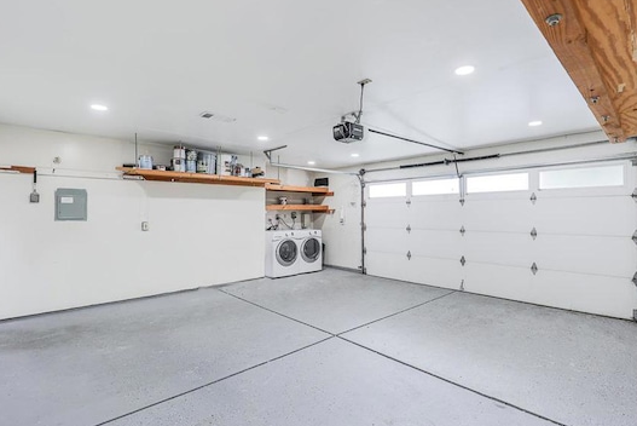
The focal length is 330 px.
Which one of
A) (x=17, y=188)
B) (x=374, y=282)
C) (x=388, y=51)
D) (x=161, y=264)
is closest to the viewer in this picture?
(x=388, y=51)

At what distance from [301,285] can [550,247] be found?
3950 millimetres

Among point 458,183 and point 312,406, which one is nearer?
point 312,406

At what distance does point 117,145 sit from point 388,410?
16.1ft

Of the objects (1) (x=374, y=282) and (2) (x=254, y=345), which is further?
(1) (x=374, y=282)

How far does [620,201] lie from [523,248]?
1.27m

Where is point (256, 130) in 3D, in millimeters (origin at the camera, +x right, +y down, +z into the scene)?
(-799, -1094, 4321)

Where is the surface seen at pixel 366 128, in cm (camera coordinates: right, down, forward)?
(62, -106, 406)

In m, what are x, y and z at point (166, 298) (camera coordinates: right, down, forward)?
(-2.29, 1.29, 5.06)

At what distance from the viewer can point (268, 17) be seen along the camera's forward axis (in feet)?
6.02

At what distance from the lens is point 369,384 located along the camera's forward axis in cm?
248

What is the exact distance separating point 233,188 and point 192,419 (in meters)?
4.38

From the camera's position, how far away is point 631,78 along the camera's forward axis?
0.90 metres

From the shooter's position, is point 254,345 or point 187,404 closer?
point 187,404

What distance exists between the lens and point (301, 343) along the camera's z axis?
10.7 ft

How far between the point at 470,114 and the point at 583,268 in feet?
8.61

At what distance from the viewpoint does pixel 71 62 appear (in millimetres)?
2432

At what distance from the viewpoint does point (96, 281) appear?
466cm

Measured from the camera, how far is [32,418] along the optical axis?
218 centimetres

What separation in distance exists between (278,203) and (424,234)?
130 inches

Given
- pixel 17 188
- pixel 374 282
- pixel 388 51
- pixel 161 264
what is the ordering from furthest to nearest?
pixel 374 282, pixel 161 264, pixel 17 188, pixel 388 51

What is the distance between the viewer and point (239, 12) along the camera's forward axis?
5.91ft

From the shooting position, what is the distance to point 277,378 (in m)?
2.60
